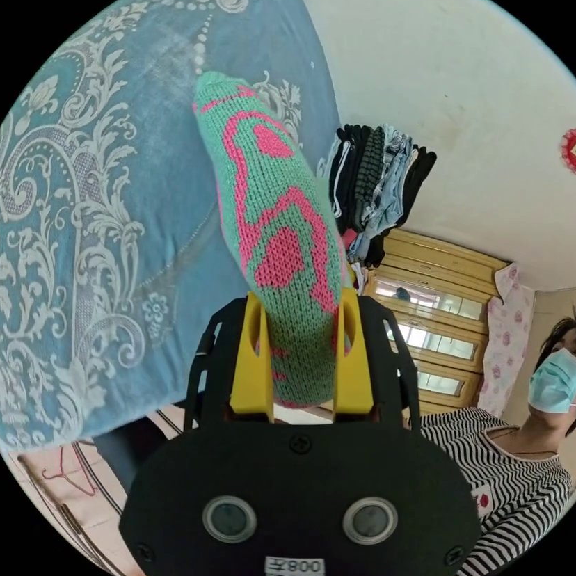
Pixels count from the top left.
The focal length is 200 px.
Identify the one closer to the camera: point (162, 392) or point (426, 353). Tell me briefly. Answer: Looks like point (162, 392).
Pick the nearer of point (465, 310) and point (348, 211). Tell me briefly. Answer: Point (348, 211) is in front.
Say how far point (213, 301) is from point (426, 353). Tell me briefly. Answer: roughly 2504 mm
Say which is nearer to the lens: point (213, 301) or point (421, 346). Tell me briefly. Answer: I'd say point (213, 301).
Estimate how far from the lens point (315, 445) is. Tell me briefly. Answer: About 44 mm.
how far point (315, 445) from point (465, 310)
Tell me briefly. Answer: Straight line: 2730 mm.
